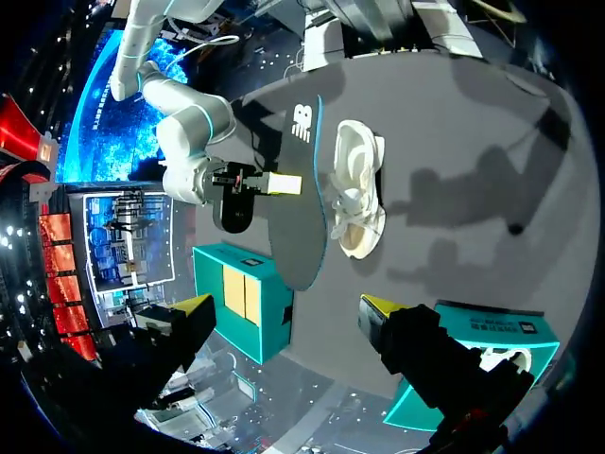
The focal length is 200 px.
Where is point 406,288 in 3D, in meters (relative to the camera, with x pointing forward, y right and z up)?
(0.389, 0.254, -0.143)

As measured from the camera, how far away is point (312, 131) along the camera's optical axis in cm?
22.5

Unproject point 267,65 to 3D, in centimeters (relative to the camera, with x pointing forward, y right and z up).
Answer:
(158.0, -27.1, 165.3)

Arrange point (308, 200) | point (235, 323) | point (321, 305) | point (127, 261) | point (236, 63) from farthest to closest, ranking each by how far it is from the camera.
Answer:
point (127, 261), point (236, 63), point (235, 323), point (321, 305), point (308, 200)

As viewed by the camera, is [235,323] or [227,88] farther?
[227,88]

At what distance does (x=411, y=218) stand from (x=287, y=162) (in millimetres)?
298

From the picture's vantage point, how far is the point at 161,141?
336mm

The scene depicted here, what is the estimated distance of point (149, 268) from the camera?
13.606 ft

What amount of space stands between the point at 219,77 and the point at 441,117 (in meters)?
2.88

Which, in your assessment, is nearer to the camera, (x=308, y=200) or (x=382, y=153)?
(x=308, y=200)

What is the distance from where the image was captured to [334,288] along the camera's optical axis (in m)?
0.50

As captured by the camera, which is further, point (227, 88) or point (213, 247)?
point (227, 88)

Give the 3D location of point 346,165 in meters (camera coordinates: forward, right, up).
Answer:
(0.410, 0.113, 0.130)

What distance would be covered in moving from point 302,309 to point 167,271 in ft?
13.50

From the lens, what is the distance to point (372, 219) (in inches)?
14.82

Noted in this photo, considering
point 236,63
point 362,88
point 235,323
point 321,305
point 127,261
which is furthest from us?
point 127,261

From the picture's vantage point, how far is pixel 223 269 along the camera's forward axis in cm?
78.5

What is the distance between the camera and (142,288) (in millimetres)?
4334

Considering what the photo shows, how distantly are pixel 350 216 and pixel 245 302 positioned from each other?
551 millimetres

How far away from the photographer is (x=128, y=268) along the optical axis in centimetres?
420.3

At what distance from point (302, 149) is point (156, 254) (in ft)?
15.95

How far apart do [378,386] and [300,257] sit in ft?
1.76

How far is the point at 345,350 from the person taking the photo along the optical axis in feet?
1.59
